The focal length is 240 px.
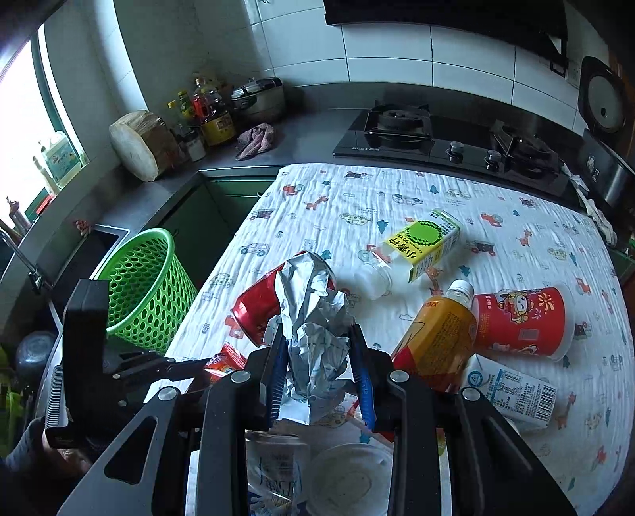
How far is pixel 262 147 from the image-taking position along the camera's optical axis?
0.648 m

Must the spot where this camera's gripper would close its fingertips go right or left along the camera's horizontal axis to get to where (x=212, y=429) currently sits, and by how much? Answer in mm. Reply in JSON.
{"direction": "left", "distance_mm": 29}

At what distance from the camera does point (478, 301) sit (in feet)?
0.668

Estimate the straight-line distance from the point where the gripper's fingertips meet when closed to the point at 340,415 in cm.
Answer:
13.9

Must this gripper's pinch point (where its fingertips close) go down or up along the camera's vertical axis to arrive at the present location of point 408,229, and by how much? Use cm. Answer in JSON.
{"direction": "up", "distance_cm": 8.8}

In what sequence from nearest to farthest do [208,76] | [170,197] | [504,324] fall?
[504,324] < [170,197] < [208,76]

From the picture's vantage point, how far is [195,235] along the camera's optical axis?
0.742 metres

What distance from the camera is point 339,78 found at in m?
0.749

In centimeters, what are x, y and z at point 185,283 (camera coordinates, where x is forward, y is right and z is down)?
(46.8, -28.0, 2.9)

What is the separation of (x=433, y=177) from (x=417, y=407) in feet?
1.576

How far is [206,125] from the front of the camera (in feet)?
2.283

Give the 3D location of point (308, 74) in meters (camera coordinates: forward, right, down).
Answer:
(0.765, -0.036, -0.803)

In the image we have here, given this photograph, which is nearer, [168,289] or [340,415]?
[340,415]

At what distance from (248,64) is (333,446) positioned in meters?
1.271

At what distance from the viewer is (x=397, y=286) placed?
0.292 meters

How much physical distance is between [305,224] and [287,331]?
31.0 cm

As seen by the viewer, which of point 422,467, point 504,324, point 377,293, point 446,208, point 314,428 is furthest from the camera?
point 446,208

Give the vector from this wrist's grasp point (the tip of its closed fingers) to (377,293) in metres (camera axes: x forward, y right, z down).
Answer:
(0.136, 0.066, -0.010)

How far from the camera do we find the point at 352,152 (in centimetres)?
55.4

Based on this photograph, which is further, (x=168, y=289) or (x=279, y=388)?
(x=168, y=289)

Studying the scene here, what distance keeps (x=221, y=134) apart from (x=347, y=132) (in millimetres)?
457

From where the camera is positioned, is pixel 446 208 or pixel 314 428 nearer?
pixel 314 428

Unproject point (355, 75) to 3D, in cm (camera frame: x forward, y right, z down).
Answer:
(71.9, 14.8, -75.8)

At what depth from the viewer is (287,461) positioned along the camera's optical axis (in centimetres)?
14.6

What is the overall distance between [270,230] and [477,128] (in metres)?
0.818

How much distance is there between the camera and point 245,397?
0.227 ft

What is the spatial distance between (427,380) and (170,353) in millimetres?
317
